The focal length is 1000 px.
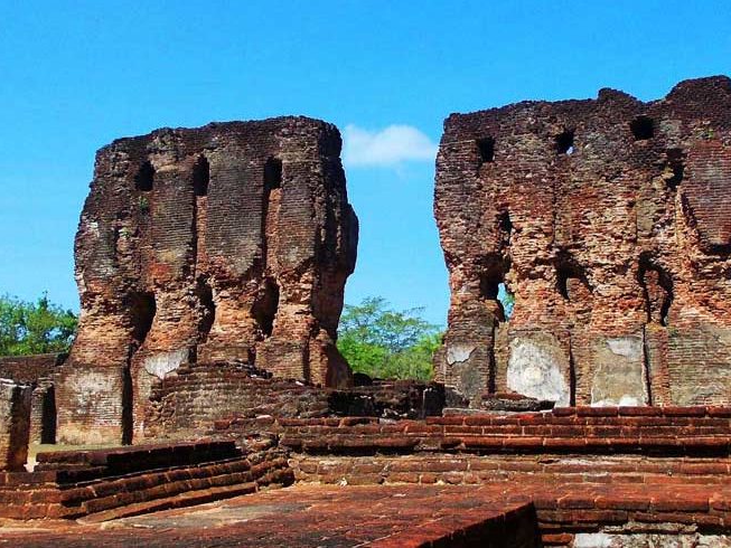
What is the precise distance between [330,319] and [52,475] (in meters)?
14.1

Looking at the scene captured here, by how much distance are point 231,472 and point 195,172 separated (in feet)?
45.3

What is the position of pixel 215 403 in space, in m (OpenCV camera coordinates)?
(-1.76, 1.52, 11.76)

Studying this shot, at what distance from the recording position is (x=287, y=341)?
61.3 ft

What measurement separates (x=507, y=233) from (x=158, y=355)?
732 centimetres

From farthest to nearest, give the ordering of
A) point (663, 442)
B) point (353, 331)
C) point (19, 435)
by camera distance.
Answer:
point (353, 331) → point (19, 435) → point (663, 442)

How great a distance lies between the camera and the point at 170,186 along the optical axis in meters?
20.8

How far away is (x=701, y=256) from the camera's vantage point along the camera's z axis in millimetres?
17475

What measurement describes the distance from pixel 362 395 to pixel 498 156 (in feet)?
29.4

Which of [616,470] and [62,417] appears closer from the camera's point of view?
[616,470]

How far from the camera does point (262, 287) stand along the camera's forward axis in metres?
19.7

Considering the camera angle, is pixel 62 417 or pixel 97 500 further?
pixel 62 417

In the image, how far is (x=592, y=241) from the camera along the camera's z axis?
1843cm

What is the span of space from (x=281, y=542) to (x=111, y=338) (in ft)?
56.3

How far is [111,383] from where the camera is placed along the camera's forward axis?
66.2 feet

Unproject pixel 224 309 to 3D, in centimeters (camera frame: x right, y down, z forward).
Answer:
(-279, 70, 1984)

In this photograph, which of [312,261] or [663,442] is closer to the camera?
[663,442]

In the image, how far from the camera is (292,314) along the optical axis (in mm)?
19064

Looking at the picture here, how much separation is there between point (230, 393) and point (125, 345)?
9542 millimetres

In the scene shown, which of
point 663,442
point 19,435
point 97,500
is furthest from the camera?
point 19,435

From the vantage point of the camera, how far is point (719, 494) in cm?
572

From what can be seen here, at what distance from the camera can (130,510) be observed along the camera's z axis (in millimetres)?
6097

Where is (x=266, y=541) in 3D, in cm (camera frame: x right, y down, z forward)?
(-44, 120, 449)
